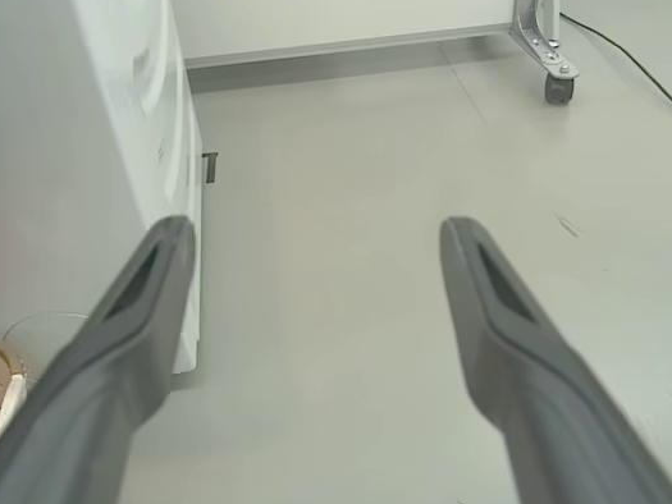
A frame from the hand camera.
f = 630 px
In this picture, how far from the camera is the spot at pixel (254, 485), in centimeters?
52.8 centimeters
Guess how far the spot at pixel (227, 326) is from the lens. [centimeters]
66.7 centimeters
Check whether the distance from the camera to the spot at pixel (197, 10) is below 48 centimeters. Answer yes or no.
no
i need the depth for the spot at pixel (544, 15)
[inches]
39.4 inches
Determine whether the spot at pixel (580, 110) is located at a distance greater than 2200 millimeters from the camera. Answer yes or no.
no
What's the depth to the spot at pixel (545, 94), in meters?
0.993 meters
